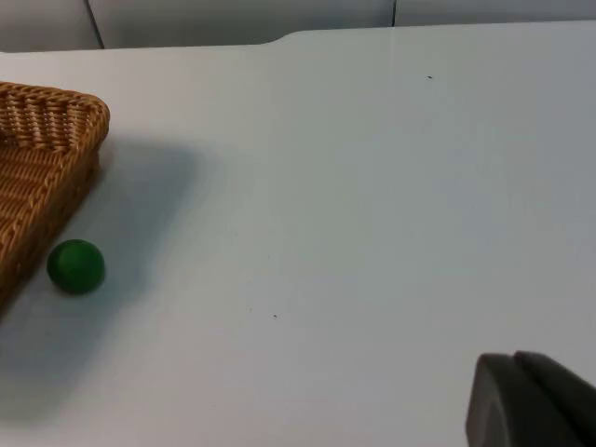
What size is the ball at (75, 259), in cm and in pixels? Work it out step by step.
True span: about 4.6 cm
Edges: (75, 239), (75, 294)
Apparent span = 294 - 239 = 55 px
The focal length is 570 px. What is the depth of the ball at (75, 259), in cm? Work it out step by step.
Distance from the camera = focal length * true span / apparent span = 570 * 4.6 / 55 = 47.7 cm
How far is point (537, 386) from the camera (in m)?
0.102
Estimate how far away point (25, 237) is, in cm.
45.9
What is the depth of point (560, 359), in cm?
42.5
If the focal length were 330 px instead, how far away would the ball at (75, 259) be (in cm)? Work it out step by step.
Distance from the camera = focal length * true span / apparent span = 330 * 4.6 / 55 = 27.6 cm
